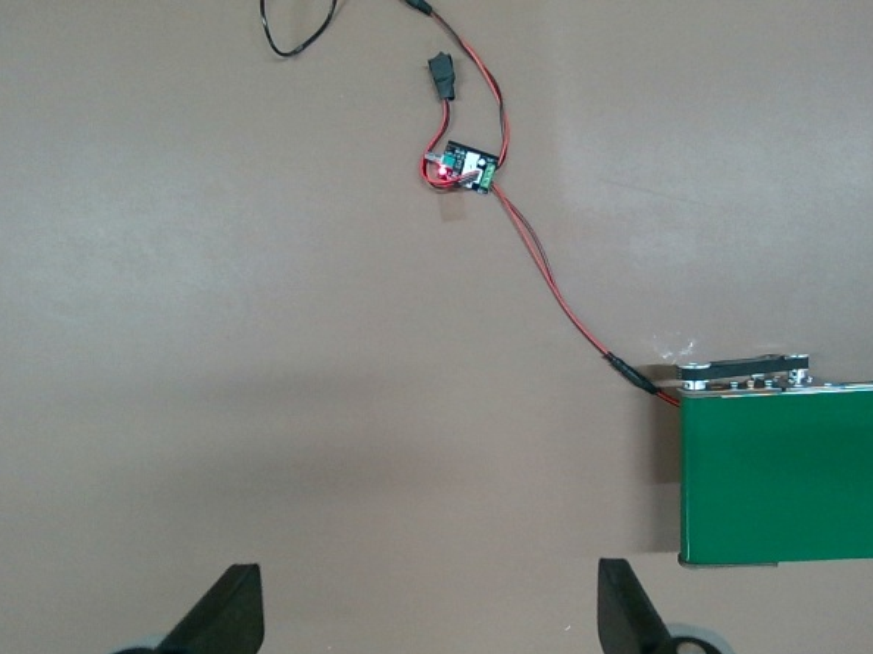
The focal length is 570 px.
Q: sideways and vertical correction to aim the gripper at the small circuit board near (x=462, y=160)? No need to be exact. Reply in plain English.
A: You'd go 3 mm to the right and 209 mm up.
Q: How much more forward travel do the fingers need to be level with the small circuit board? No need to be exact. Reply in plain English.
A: The small circuit board is 367 mm ahead.
